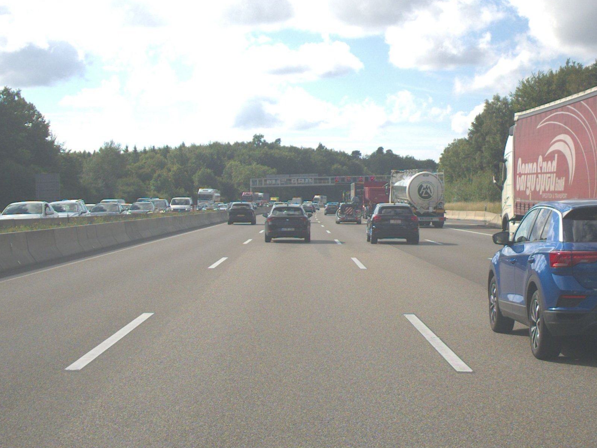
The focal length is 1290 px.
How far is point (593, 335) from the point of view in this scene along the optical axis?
10.6 meters

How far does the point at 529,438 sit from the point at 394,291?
1360 cm

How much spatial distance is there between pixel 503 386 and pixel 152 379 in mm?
2975

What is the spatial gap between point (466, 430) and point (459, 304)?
10658 millimetres

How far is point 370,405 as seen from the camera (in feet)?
31.5

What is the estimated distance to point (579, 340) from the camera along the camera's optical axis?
10860mm

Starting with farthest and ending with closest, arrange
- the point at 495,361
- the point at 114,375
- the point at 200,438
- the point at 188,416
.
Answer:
1. the point at 495,361
2. the point at 114,375
3. the point at 188,416
4. the point at 200,438

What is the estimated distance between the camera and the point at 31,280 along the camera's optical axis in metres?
24.4

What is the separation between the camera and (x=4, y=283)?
77.7ft

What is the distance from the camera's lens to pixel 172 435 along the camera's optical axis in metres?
8.46

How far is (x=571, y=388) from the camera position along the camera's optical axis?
10588 millimetres

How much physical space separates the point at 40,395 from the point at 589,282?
4566 millimetres

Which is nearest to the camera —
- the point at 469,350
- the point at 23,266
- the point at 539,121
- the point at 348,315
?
the point at 469,350

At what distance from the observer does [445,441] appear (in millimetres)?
8162

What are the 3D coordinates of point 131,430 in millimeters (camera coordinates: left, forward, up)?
(1119, 8677, -1373)

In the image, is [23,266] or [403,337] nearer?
[403,337]

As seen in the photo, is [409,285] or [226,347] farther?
[409,285]

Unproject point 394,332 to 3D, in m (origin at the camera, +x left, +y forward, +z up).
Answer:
(-1.12, 15.09, -1.26)

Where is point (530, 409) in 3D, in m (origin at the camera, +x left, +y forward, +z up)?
(-1.71, 9.51, -1.36)

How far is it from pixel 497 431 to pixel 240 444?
5.77ft

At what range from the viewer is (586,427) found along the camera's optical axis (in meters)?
8.75

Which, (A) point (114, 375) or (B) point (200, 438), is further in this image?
(A) point (114, 375)

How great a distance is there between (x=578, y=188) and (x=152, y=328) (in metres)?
17.2
